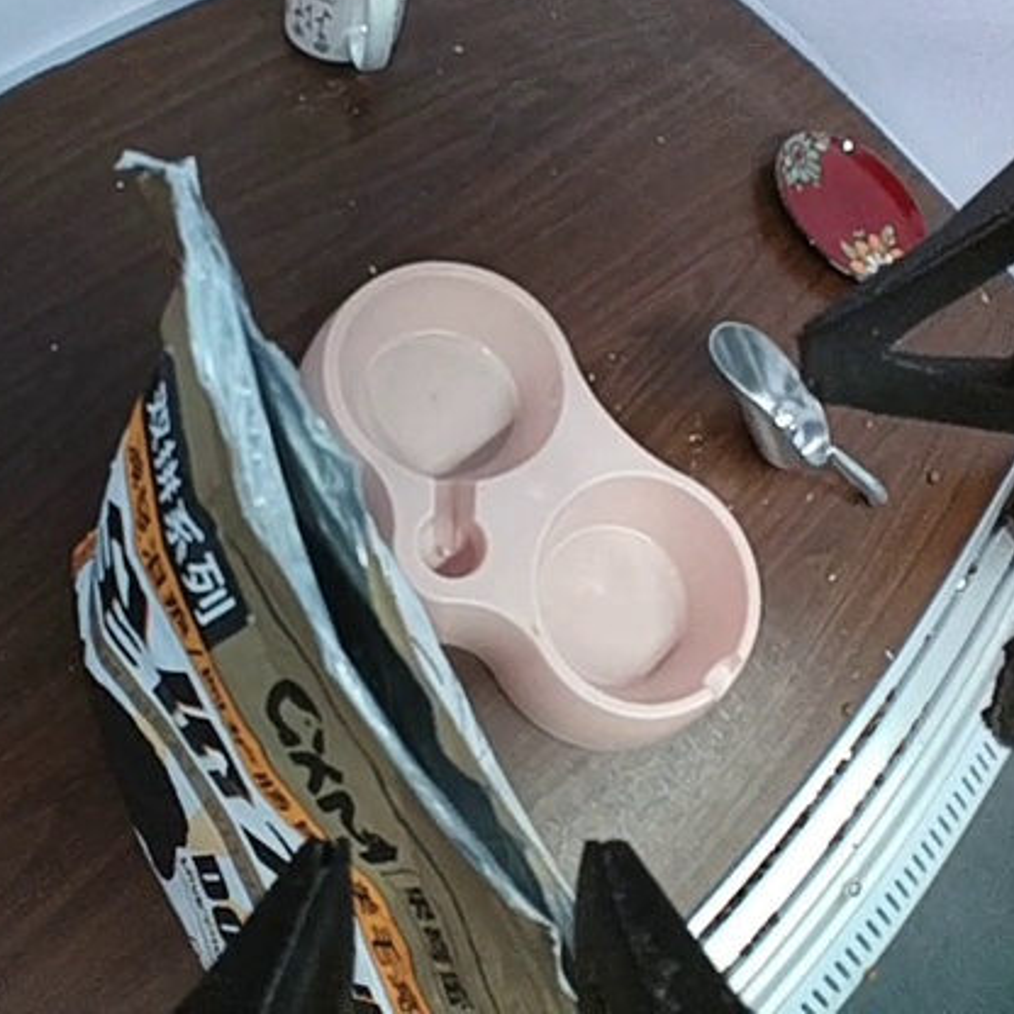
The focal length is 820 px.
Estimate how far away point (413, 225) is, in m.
0.520
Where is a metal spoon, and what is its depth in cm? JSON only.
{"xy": [786, 418], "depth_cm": 46.8}
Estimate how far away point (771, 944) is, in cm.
40.0
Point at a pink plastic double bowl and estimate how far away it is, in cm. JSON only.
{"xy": [569, 561], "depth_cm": 45.5}
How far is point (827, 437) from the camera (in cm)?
48.9
